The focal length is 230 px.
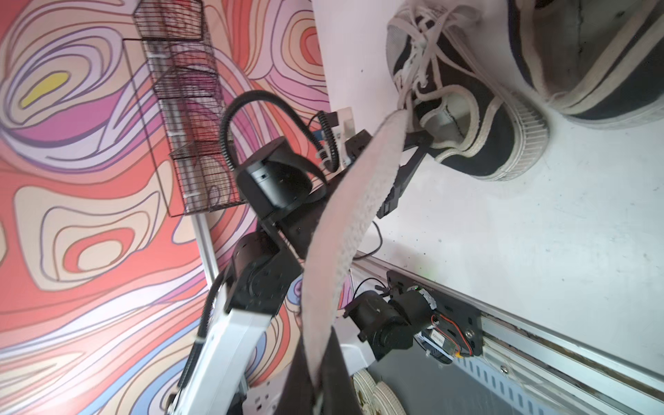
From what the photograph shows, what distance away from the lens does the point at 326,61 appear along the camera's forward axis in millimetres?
577

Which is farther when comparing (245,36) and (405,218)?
(245,36)

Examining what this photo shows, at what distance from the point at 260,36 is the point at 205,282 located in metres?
0.599

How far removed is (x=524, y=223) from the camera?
0.262m

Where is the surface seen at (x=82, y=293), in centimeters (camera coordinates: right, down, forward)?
(-49.2, 16.5, 47.8)

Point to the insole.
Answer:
[359,201]

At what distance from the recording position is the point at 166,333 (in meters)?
0.542

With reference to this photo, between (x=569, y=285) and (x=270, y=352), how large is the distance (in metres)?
0.639

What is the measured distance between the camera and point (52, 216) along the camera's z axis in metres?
0.453

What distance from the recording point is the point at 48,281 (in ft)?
1.492

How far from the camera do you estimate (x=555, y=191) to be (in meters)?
0.232

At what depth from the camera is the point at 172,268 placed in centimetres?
54.0

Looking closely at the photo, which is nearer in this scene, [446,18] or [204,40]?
[446,18]

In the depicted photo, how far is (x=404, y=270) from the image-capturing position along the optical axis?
1.563 ft

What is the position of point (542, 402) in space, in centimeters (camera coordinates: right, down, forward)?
(26.9, 22.0, 28.1)

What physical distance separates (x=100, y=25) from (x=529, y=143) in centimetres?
74.6

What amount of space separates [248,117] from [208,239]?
0.998ft
